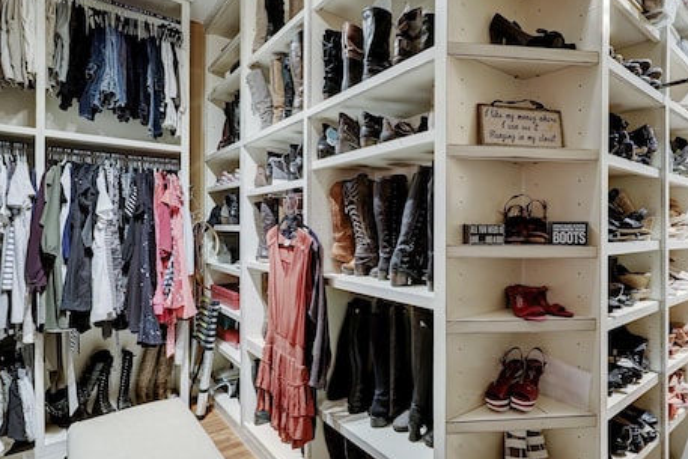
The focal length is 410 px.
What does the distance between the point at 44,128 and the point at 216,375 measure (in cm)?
196

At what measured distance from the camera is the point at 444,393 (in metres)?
1.14

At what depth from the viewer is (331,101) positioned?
170 centimetres

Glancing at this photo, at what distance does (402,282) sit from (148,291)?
1855 mm

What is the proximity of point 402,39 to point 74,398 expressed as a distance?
2749 millimetres

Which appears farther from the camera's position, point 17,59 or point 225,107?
point 225,107

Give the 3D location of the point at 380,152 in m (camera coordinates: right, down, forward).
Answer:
(0.14, -0.27, 1.46)

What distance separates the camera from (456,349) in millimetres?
1178

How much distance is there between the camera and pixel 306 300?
69.3 inches

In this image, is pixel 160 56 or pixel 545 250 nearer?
pixel 545 250

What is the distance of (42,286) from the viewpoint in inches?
96.6

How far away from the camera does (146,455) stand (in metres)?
1.53

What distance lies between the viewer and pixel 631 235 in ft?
4.69

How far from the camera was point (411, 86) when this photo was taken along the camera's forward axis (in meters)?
1.48

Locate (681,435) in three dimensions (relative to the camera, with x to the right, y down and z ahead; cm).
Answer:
(170, 104, 182)

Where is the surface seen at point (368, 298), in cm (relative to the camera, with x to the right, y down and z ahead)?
(12, 31, 183)

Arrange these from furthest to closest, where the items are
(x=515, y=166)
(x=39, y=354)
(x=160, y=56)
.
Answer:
(x=160, y=56), (x=39, y=354), (x=515, y=166)

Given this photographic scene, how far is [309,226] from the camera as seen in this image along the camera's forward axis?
1786 mm

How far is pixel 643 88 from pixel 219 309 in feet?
9.11

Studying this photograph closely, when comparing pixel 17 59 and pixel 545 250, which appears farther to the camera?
pixel 17 59

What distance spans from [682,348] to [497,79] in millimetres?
1582

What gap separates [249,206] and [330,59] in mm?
1159

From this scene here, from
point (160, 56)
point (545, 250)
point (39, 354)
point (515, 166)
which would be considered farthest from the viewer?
point (160, 56)
